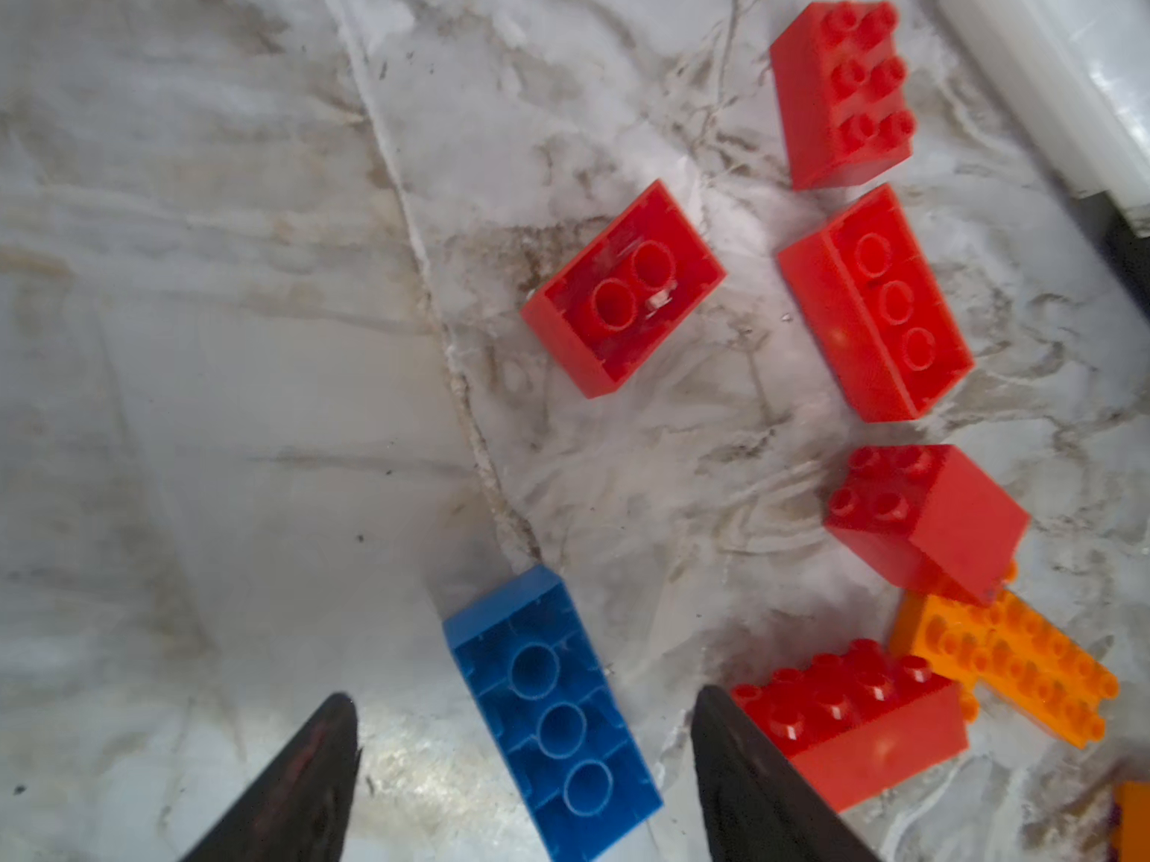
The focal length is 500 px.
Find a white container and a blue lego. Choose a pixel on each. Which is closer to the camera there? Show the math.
White container: at (1066, 34), depth ≈ 16.4 cm
Blue lego: at (525, 655), depth ≈ 12.8 cm
Depths: 12.8 < 16.4
Closer: blue lego
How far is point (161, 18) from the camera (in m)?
0.13
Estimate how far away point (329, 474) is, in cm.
13.5
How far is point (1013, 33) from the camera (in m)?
0.17
